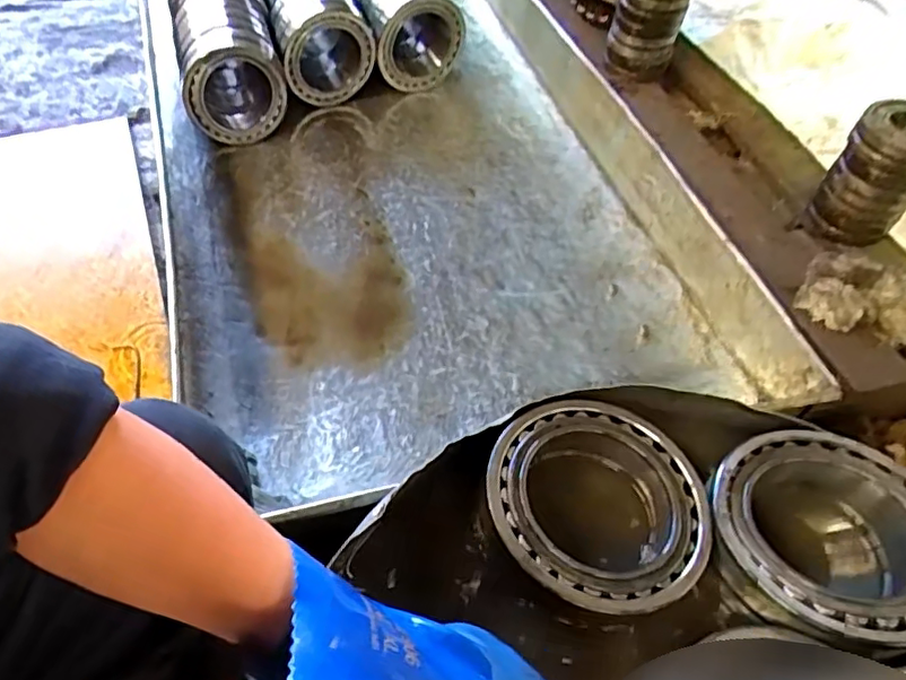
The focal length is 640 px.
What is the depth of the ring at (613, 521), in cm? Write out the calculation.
Opposite edges: (487, 507), (708, 507)
True size ≈ 16.8 cm
Size in the image = 708 − 487 = 221 px
Distance from the camera = focal length × true size ÷ size in the image = 640 × 16.8 ÷ 221 = 48.7 cm
